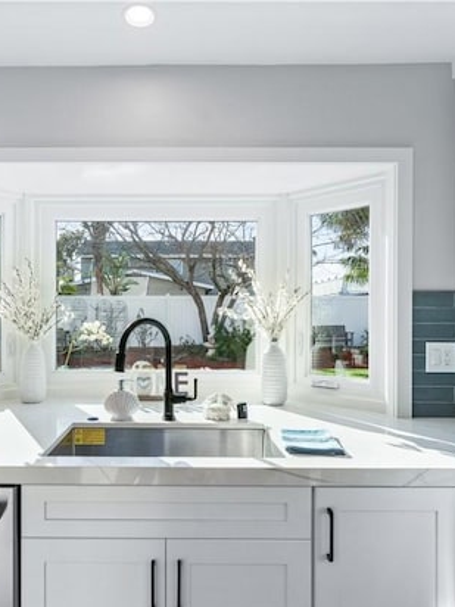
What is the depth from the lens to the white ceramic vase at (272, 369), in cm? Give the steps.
Opposite edges: (274, 340), (273, 406)
Actual span parallel to the image plane ≈ 28.8 cm
Span in pixels = sqrt((274 - 273)^2 + (406 - 340)^2) = 66 px
Focal length ≈ 500 px
Distance from the camera = focal length * actual span / span in pixels = 500 * 28.8 / 66 = 218.2 cm
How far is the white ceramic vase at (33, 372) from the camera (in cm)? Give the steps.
Opposite edges: (33, 341), (33, 403)
Actual span parallel to the image plane ≈ 28.1 cm
Span in pixels = 403 - 341 = 62 px
Distance from the camera = focal length * actual span / span in pixels = 500 * 28.1 / 62 = 226.6 cm
